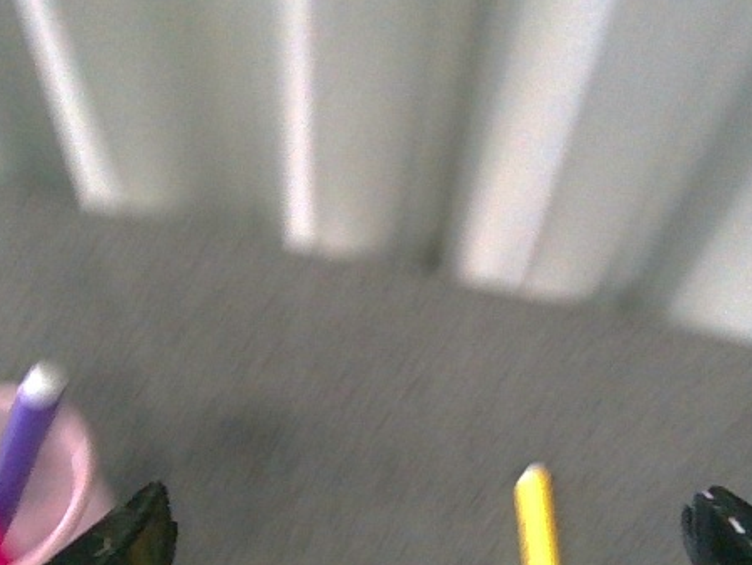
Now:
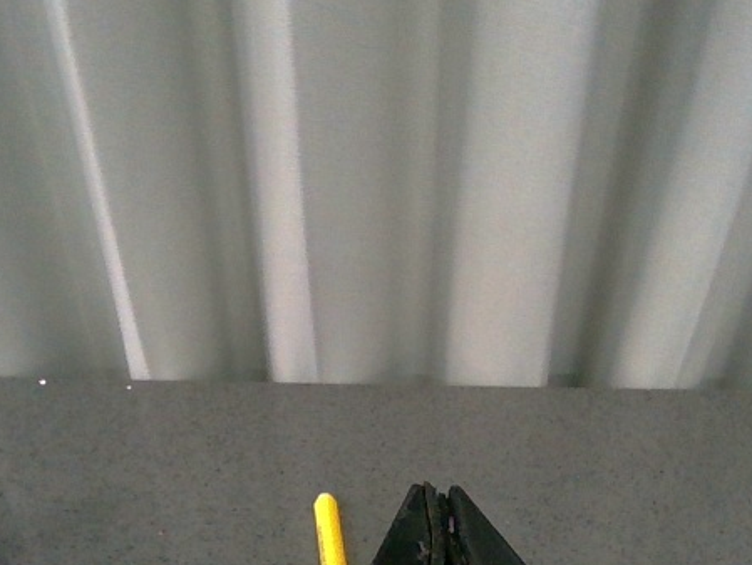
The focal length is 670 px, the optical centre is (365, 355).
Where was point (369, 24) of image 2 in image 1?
out of view
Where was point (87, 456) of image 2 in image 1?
[239, 352]
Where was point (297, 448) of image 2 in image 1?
[492, 384]
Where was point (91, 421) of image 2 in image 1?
[241, 301]
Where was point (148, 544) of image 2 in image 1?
[316, 495]
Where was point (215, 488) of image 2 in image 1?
[393, 427]
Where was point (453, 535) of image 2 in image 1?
on the gripper
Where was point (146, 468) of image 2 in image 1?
[310, 382]
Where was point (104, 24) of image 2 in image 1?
out of view
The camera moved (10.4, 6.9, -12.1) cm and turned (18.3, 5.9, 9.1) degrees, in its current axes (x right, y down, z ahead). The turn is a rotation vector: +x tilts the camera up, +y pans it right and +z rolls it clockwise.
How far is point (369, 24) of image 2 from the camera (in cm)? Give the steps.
Same point in image 1: out of view, so can't triangulate
Depth by eye ≈ 45.8 cm
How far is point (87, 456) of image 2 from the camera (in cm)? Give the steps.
Same point in image 1: (239, 352)
Lens distortion: small
Without the rotation = (239, 352) rotated by (-18.3, -5.9, -9.1) degrees = (175, 604)
Shift in y = 604 − 456 = 148 px
Pixels from centre = 604 − 355 = 249 px
Depth = (focal length × move down − pixels from centre × move ahead) ÷ shift = (670 × 6.9 − 249 × (-12.1)) ÷ 148 = (4623 − (-3012.9)) ÷ 148 = 7635.9 ÷ 148 = 51.6 cm
